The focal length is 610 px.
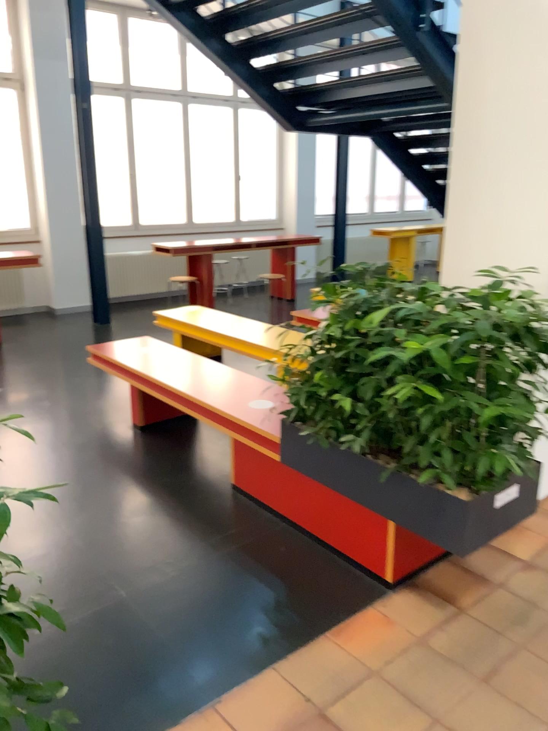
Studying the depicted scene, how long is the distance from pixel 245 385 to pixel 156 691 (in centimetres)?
183

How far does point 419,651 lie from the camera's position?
7.04 ft

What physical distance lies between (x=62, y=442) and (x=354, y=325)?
2.28m

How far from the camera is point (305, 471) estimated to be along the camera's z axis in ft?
9.06

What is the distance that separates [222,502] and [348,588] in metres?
0.90

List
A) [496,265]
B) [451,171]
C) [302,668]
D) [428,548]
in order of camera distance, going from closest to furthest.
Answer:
[302,668] < [496,265] < [428,548] < [451,171]

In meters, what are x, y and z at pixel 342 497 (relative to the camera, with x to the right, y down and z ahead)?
(0.29, 0.59, 2.57)

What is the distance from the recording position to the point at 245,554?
8.95 feet

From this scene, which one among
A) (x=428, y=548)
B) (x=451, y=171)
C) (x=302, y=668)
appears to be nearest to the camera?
(x=302, y=668)

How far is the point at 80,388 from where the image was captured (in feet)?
16.0

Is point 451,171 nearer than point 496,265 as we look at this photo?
No

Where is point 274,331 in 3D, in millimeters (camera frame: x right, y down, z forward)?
(9, -211, 4930)

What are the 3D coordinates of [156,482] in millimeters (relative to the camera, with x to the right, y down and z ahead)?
(-636, 686, 3357)

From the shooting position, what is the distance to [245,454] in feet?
10.2

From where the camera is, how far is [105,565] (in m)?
2.63

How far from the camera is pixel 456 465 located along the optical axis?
83.4 inches

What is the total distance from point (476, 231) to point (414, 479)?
4.54ft

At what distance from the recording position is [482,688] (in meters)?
1.99

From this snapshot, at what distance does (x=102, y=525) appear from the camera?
293 cm

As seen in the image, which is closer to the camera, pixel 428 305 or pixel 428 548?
pixel 428 305

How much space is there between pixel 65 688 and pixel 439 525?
4.45 feet

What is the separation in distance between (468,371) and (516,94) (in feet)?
4.69

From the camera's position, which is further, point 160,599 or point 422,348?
point 160,599
